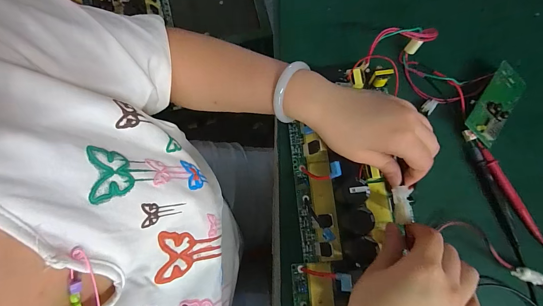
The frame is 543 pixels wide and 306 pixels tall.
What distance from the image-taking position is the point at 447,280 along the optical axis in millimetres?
216

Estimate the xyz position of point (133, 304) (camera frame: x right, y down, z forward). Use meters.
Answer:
(-0.100, 0.110, 0.203)

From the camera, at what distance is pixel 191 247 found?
244mm

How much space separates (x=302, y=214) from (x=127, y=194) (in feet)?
0.687

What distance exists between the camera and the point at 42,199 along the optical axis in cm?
16.4

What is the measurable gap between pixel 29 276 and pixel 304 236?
25.9cm

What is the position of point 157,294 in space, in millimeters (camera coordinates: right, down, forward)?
(-91, 112, 222)

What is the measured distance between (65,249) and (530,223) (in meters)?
0.465

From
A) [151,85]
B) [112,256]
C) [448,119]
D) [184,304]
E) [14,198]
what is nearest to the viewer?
[14,198]

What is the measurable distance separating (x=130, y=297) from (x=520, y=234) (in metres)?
0.409

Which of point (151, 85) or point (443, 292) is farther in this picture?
point (151, 85)

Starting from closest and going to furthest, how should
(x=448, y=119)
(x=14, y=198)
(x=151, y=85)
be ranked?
1. (x=14, y=198)
2. (x=151, y=85)
3. (x=448, y=119)

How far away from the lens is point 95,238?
0.615ft

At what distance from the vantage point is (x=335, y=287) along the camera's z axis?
32.2 centimetres

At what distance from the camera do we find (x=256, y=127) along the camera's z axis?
106.4 centimetres

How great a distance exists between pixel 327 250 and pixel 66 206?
0.828ft

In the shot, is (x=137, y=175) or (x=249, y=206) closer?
(x=137, y=175)

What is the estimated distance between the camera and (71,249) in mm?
178

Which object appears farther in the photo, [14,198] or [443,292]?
[443,292]

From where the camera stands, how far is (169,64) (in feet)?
0.960

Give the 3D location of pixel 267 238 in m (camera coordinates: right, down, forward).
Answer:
(-0.008, 0.161, 0.527)

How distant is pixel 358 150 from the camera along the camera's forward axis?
10.33 inches
